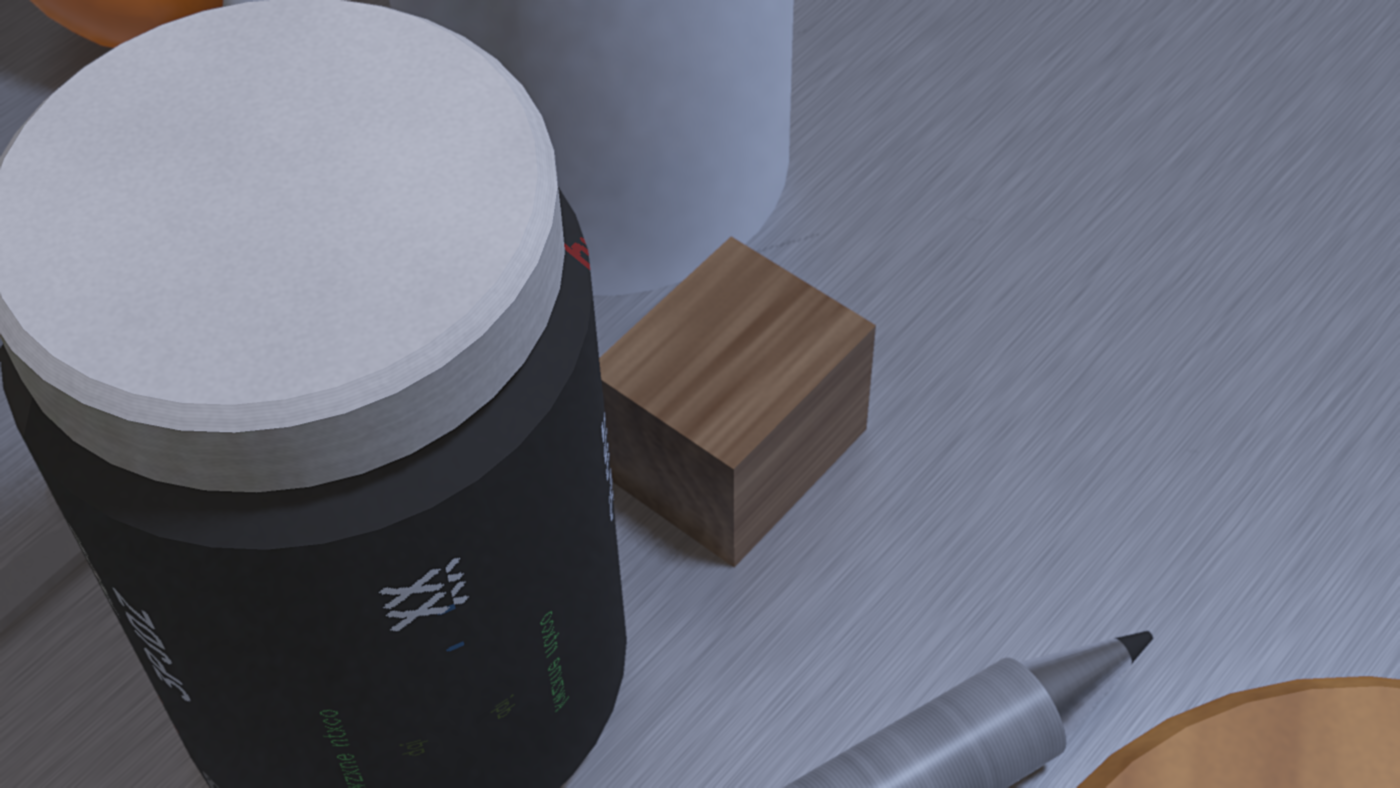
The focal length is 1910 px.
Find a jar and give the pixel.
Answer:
(322, 396)

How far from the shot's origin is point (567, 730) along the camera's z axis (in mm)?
272

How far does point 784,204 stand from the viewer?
357 mm

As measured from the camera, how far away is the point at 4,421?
0.331 m

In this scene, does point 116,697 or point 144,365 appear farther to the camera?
point 116,697

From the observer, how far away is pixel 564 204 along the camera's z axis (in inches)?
9.24

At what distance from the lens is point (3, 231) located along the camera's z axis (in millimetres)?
208

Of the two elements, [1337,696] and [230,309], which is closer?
[1337,696]

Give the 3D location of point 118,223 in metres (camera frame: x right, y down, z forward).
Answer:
(-0.063, -0.019, 0.208)

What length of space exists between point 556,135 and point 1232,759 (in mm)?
189

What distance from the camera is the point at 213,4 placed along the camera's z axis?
1.165ft

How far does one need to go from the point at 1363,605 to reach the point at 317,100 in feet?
0.606

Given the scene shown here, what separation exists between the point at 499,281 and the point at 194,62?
0.050m

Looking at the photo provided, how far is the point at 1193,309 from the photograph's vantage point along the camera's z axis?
34.1cm

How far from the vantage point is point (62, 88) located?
0.221 m

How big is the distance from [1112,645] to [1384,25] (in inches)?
6.47

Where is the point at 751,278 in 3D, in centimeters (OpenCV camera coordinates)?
(0.8, -1.9, 31.0)

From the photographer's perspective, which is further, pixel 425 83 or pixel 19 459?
pixel 19 459
